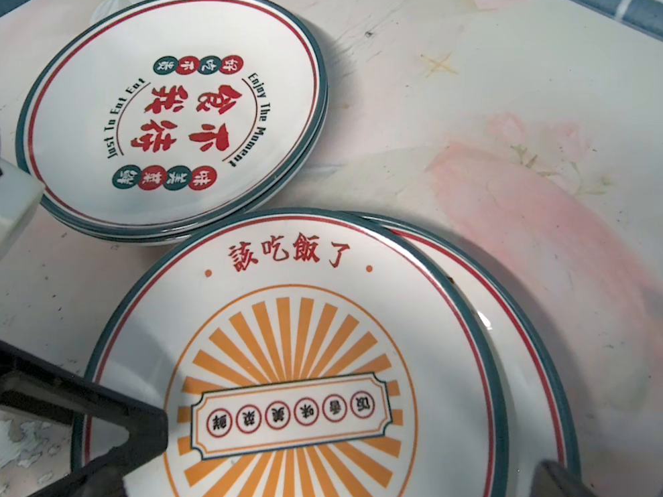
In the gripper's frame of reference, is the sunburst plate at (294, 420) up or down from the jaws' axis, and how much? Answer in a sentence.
Move 8.4 centimeters down.
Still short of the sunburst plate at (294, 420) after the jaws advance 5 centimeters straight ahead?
yes
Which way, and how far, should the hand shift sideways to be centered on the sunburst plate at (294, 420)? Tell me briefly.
Around 1.1 centimeters left.
